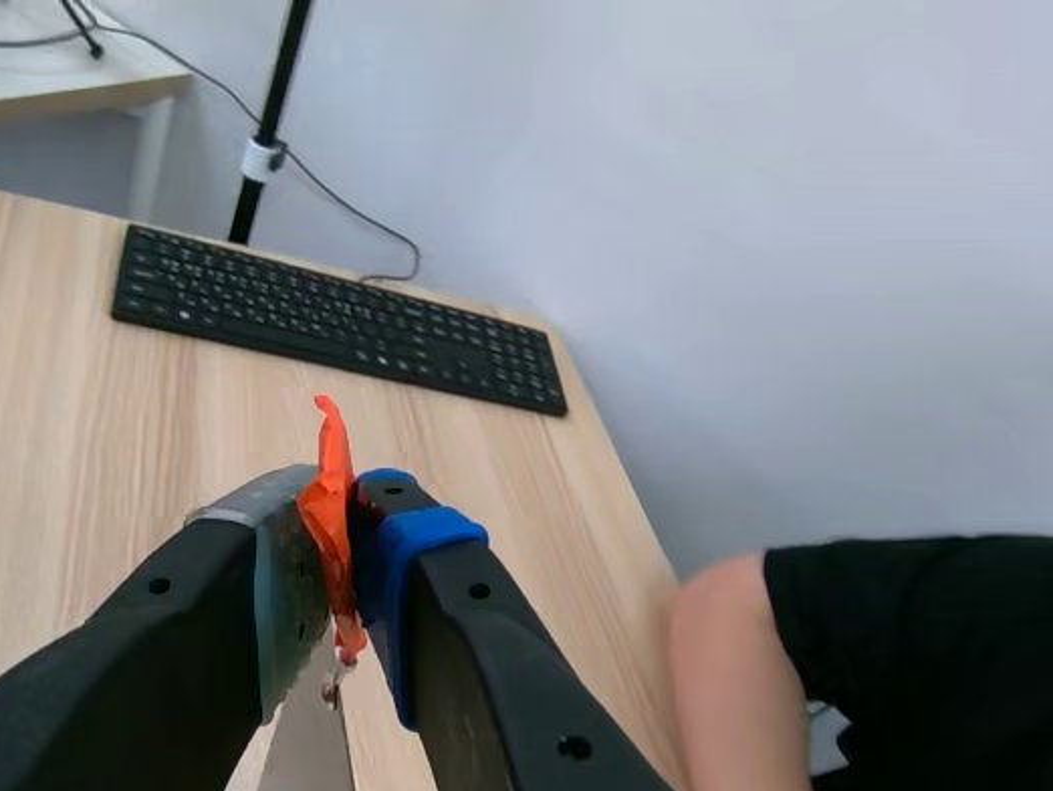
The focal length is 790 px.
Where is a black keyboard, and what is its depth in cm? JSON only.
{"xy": [190, 287], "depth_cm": 64.8}
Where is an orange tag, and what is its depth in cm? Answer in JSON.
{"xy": [323, 499], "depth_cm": 11.6}
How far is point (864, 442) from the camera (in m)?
0.77
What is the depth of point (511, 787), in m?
0.06
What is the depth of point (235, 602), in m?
0.10
